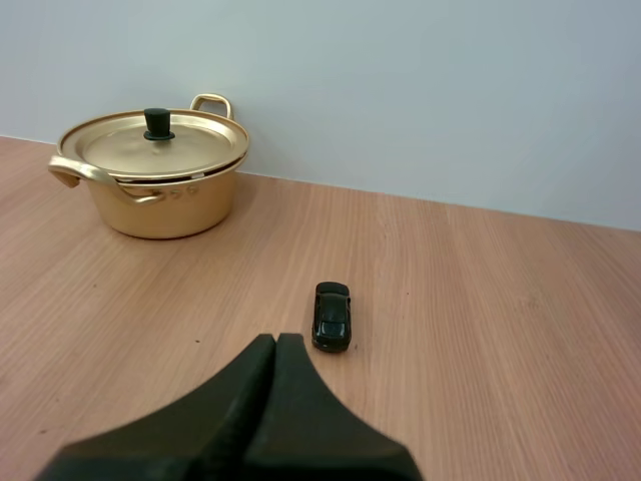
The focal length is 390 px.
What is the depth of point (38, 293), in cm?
29.2
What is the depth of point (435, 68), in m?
0.39
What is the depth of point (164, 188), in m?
0.31
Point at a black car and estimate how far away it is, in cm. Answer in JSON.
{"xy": [331, 316], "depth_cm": 27.3}
